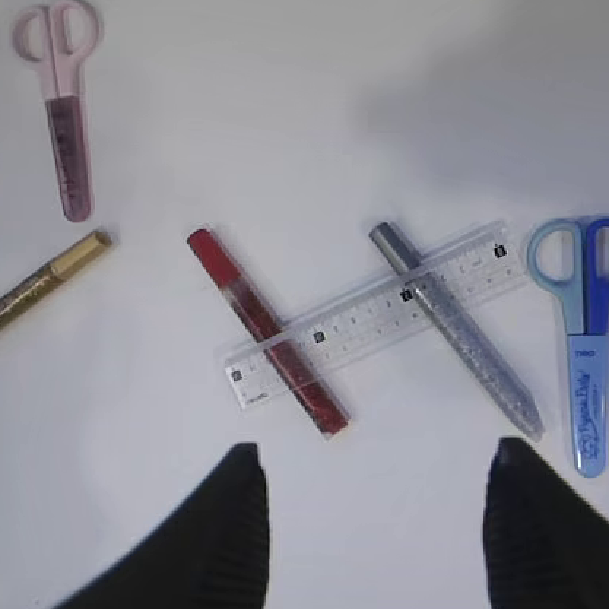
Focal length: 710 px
The TCP must translate sideways to align with the silver glue pen at (457, 330), by 4.5 cm to the right.
The gap between the jaw tips and the gold glue pen at (19, 297) is about 35.6 cm.
In the left-right direction, the red glue pen at (267, 330) is displaced from the claw by 5.1 cm to the left.
The picture puts the silver glue pen at (457, 330) at a depth of 35.1 cm.
